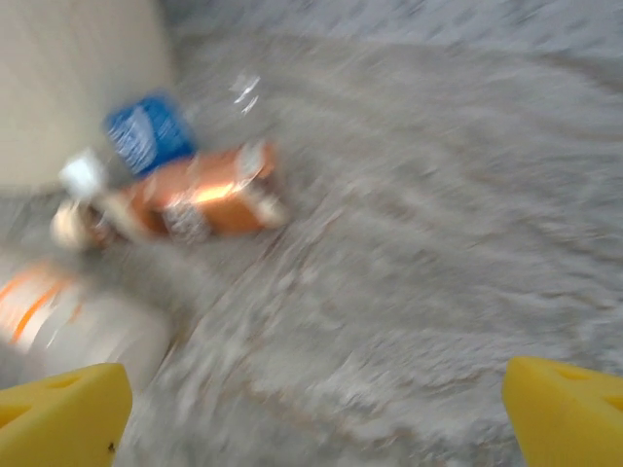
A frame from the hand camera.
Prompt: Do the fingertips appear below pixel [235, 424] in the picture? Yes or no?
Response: No.

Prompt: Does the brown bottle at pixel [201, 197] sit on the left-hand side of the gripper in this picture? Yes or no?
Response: yes

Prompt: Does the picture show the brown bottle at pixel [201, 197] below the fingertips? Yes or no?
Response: No.

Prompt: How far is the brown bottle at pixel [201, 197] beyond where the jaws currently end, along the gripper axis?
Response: 16.3 cm in the pointing direction.

